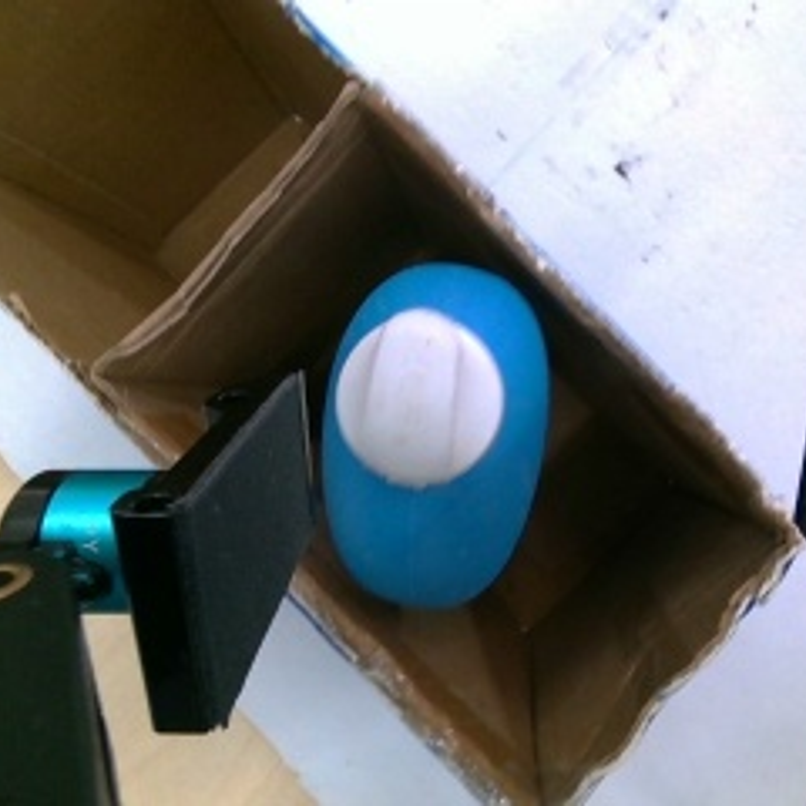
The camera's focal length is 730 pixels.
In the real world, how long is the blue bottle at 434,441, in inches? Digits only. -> 3.2
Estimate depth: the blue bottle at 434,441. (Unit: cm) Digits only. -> 13.7
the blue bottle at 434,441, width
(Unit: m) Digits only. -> 0.049
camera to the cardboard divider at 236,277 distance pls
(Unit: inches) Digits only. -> 7.6
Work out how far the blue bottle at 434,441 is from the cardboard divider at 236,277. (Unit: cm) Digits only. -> 9.1
